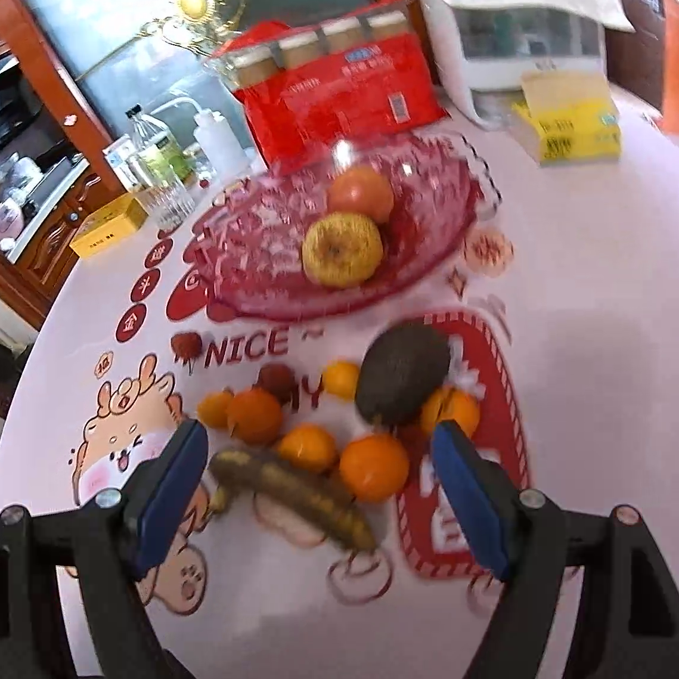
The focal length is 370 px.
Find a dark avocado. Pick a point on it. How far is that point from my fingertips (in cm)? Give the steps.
Where the fingertips would meet: pixel (321, 427), depth ≈ 12.9 cm
Dark avocado: pixel (405, 364), depth ≈ 22.8 cm
Forward = object depth - fingertip depth = 22.8 - 12.9 = 9.9 cm
Right of the fingertips ≈ 5.4 cm
Down from the fingertips ≈ -1.3 cm
Straight-line distance = √(forward² + right² + down²) = √(9.9² + 5.4² + (-1.3)²) = 11.4 cm
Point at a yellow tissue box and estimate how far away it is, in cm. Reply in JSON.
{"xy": [124, 216], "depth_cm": 58.8}
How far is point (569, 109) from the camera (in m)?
0.316
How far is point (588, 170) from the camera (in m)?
0.331
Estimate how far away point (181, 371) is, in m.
0.361
